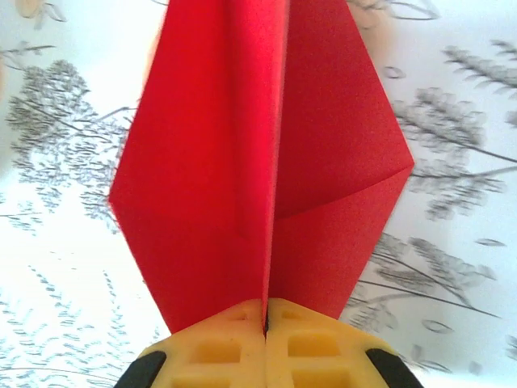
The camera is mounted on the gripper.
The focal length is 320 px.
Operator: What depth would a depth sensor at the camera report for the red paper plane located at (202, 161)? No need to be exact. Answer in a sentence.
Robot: It's 87 mm away.
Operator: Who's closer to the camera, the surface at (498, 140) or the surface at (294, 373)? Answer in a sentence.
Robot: The surface at (294, 373) sits closer.
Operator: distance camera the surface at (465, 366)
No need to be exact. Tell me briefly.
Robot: Approximately 87 mm.
